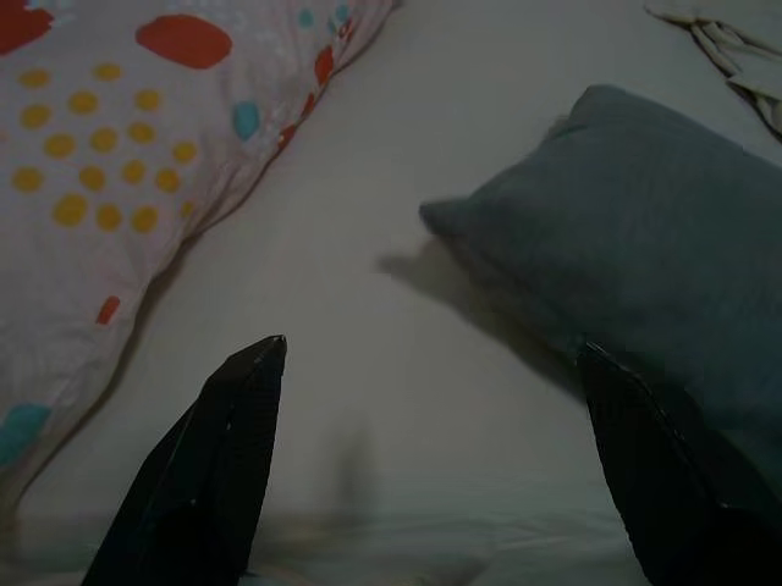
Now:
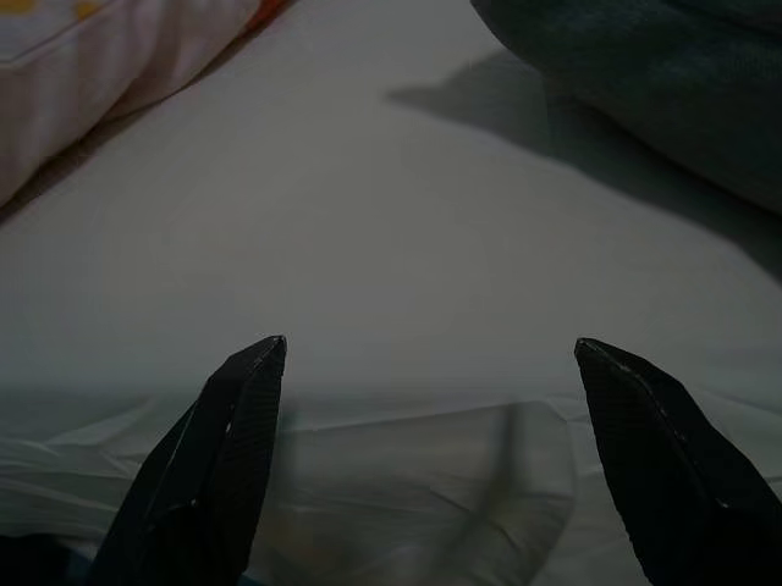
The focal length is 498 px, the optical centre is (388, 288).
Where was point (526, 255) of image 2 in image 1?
[476, 418]
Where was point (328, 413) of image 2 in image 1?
[356, 531]
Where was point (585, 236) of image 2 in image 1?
[512, 402]
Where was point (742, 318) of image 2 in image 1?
[592, 469]
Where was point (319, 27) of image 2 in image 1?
[316, 146]
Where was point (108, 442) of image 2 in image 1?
hidden
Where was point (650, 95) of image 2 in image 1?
[561, 341]
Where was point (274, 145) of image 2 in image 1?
[296, 295]
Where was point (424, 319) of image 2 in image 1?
[414, 468]
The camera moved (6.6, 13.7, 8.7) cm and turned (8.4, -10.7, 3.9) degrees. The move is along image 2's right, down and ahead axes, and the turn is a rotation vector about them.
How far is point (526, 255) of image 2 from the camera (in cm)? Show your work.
Match in image 1: (476, 418)
Lens distortion: small
Corrected for the turn = (476, 418) rotated by (-8.4, 10.7, -3.9) degrees = (597, 499)
Disparity in y = 499 - 255 = 244 px
Pixels from centre = 499 - 288 = 211 px
Depth = (focal length · move down - pixels from centre · move ahead) / disparity = (498 · 13.7 - 211 · 8.7) / 244 = (6822.6 - 1835.7) / 244 = 4986.9 / 244 = 20.4 cm
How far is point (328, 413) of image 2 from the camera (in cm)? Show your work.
Match in image 1: (356, 531)
Lens distortion: small
Corrected for the turn = (356, 531) rotated by (-8.4, 10.7, -3.9) degrees = (472, 631)
Disparity in y = 631 - 413 = 218 px
Pixels from centre = 631 - 288 = 343 px
Depth = (focal length · move down - pixels from centre · move ahead) / disparity = (498 · 13.7 - 343 · 8.7) / 218 = (6822.6 - 2984.1) / 218 = 3838.5 / 218 = 17.6 cm
